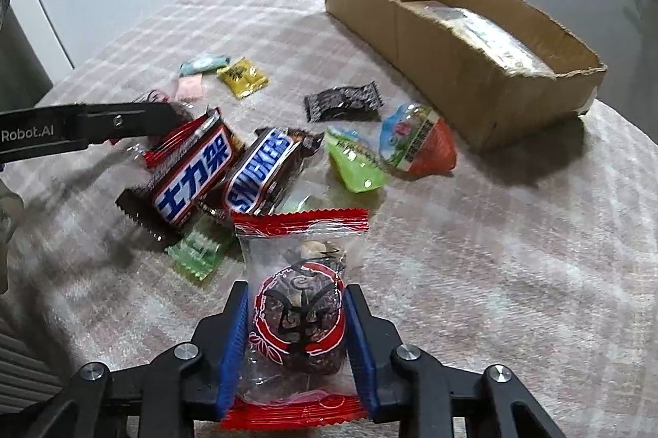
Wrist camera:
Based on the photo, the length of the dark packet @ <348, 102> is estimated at 0.052 m.
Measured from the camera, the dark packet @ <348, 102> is 0.198 m away.
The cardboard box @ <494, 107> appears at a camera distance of 0.144 m.
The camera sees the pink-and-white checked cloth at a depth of 0.131 m.
